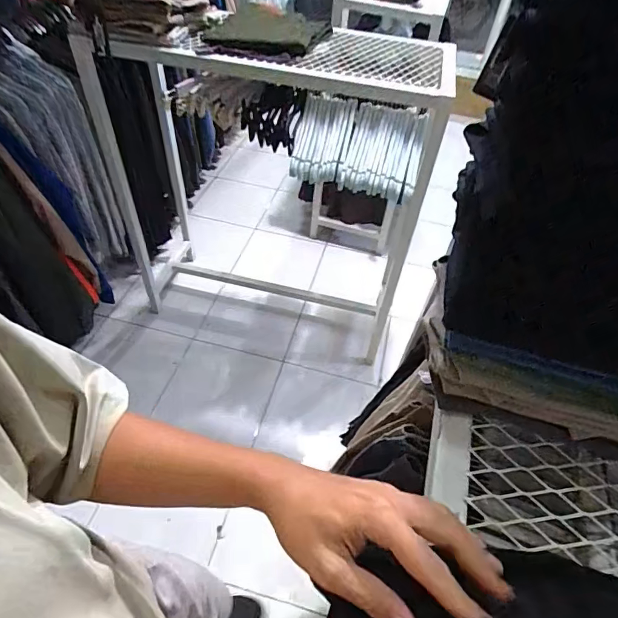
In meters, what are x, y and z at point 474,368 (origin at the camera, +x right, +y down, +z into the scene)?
(0.166, 0.059, 0.437)

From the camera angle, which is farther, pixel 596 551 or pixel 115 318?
pixel 115 318

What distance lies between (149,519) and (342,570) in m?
1.304

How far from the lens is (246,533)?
1.357 meters

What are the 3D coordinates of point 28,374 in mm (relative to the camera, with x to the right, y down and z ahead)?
(-208, 49, 323)

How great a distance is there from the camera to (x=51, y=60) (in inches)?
50.97

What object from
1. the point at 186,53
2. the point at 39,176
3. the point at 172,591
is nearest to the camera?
the point at 172,591

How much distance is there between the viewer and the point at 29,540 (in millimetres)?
241

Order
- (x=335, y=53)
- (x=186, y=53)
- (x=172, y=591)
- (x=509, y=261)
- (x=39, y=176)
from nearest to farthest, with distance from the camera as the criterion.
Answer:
(x=509, y=261) → (x=172, y=591) → (x=186, y=53) → (x=335, y=53) → (x=39, y=176)

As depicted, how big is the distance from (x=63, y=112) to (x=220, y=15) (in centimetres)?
54.8

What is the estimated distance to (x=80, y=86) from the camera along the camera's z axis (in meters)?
1.283

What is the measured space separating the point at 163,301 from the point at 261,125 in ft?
3.355

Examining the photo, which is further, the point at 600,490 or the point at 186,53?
the point at 186,53

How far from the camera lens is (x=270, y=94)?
1162mm

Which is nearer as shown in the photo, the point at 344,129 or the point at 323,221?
the point at 344,129

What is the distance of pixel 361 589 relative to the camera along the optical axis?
283mm

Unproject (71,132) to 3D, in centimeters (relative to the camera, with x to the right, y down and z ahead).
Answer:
(-73.6, -54.6, 134.7)

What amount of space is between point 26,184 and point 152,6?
607 millimetres

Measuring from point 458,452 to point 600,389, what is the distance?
14.7 centimetres

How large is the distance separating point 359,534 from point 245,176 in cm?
251.4

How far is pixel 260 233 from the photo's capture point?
2.353m

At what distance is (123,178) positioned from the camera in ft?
5.248

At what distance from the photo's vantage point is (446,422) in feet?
1.493
